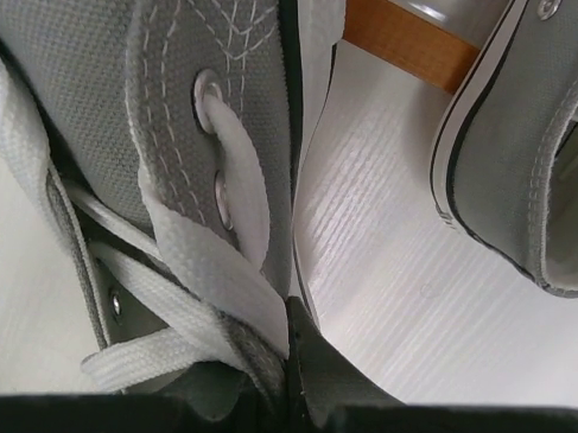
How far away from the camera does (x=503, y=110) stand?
155 millimetres

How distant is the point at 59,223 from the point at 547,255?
5.61 inches

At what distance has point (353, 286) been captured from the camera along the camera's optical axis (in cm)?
24.8

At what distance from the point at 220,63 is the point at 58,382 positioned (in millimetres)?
254

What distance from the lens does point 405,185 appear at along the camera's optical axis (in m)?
0.230

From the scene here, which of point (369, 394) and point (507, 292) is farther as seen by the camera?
point (507, 292)

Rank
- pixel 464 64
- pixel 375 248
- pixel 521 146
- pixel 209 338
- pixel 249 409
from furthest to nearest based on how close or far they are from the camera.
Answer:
pixel 375 248 > pixel 464 64 > pixel 521 146 > pixel 209 338 > pixel 249 409

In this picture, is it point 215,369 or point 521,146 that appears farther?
point 521,146

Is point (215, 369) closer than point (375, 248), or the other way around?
point (215, 369)

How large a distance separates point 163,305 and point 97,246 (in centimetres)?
2.1

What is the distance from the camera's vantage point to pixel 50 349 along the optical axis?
10.40 inches

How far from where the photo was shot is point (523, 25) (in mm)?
158

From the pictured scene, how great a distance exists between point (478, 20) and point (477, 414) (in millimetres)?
209

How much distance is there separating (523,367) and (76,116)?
0.272m

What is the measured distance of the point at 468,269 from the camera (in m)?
0.245

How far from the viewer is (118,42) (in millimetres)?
76

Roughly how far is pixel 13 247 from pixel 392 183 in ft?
0.655

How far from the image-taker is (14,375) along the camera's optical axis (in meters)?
0.271

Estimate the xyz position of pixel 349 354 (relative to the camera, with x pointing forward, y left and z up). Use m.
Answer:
(0.262, -0.035, -0.079)

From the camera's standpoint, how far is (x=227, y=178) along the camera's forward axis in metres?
0.094

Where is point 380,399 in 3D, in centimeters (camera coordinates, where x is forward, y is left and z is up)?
(7.2, -1.5, -2.9)

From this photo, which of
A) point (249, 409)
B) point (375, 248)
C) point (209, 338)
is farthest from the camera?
point (375, 248)

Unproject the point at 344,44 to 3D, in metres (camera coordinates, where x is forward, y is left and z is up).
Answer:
(0.209, -0.025, 0.076)
